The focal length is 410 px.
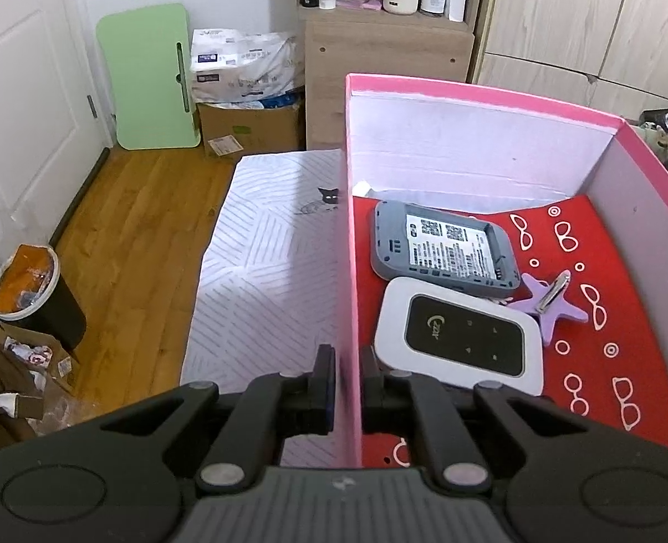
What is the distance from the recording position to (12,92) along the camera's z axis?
88.7cm

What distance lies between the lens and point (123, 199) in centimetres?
134.8

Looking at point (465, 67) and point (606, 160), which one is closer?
point (606, 160)

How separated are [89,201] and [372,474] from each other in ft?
5.291

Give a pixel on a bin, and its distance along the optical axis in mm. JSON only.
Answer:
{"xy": [47, 297], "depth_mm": 809}

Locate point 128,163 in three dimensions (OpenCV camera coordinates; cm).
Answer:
(-82.6, -42.7, 147.7)

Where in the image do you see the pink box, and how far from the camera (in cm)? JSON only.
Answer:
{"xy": [474, 99], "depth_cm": 23.4}

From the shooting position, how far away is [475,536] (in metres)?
0.046

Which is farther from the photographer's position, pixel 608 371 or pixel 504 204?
pixel 504 204

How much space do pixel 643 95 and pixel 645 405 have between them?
4.228 feet

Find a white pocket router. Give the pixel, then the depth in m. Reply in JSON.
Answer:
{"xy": [457, 343], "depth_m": 0.209}

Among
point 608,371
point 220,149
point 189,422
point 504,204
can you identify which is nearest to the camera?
point 189,422

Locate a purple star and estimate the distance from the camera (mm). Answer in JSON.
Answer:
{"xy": [554, 304], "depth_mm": 232}

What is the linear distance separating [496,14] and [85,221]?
1.461m

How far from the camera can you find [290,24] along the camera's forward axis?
1229 millimetres

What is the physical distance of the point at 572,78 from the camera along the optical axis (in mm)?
964

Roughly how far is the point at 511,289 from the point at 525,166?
0.317ft

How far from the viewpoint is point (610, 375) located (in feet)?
0.662

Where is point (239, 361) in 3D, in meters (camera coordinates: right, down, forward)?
(-0.052, 0.049, 0.219)

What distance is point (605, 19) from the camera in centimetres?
79.8

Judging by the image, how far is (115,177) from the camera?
4.684 feet
